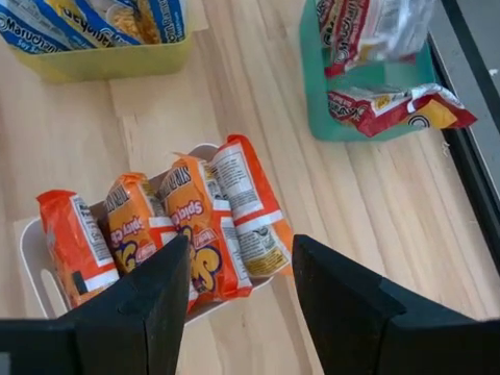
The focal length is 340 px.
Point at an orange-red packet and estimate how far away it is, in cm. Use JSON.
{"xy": [75, 240], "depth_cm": 22.9}
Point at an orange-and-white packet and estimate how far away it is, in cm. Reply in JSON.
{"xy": [143, 229], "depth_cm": 25.3}
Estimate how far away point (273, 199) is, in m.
0.262
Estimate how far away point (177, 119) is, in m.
0.399
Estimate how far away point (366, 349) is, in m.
0.067
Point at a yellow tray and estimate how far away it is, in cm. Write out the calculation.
Position in the image: (80, 66)
Edge pixels: (30, 68), (190, 50)
Span in the image = √((190 - 30)² + (68 - 50)²) = 161 px
Real span ≈ 17.0 cm
Depth = focal length × real span / span in the image = 340 × 17.0 / 161 = 35.9 cm
